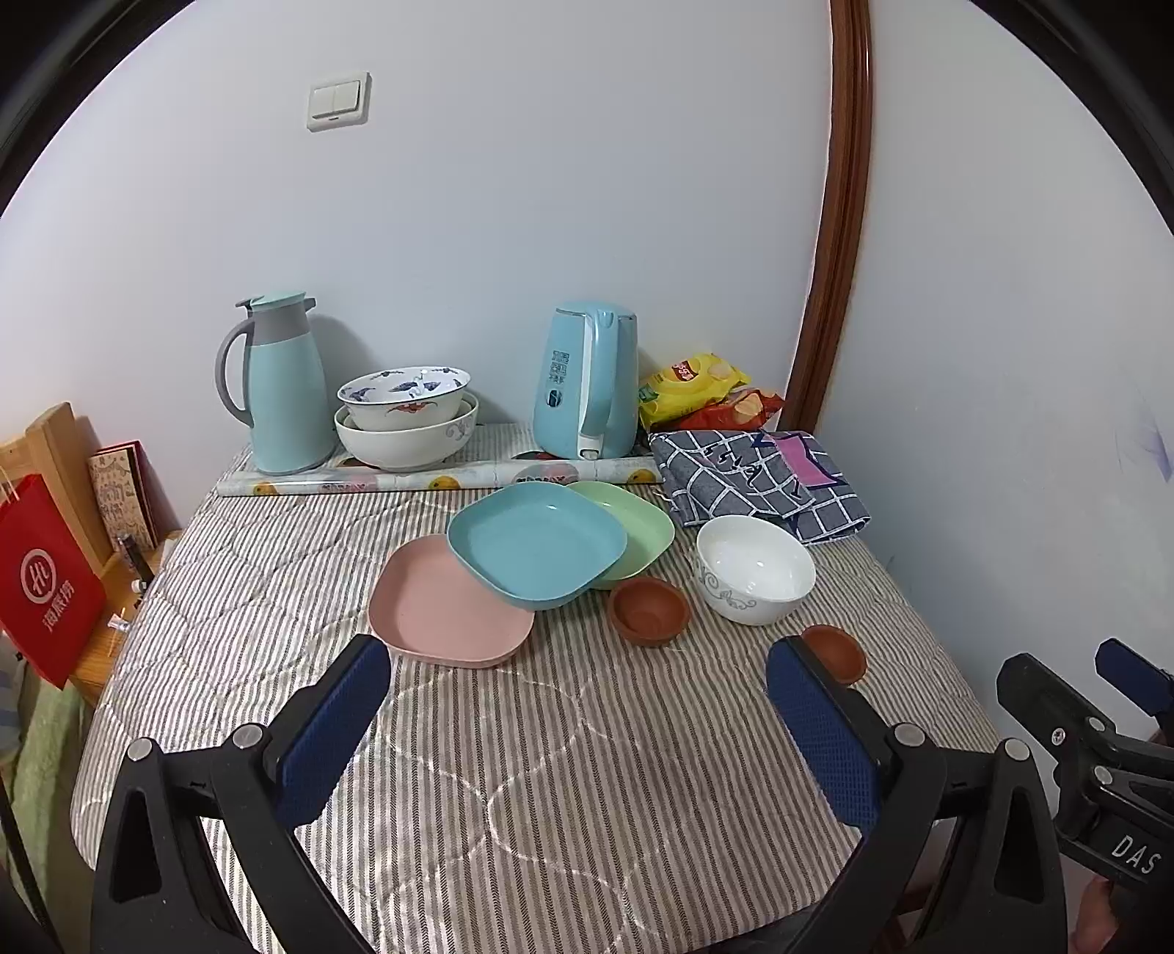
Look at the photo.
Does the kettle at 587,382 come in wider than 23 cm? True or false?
False
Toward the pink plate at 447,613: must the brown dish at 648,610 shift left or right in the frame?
Left
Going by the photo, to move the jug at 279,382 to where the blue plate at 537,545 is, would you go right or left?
Right
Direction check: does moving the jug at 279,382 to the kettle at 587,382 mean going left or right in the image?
Right
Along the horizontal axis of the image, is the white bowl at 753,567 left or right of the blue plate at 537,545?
Right
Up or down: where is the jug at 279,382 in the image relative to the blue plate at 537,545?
Up
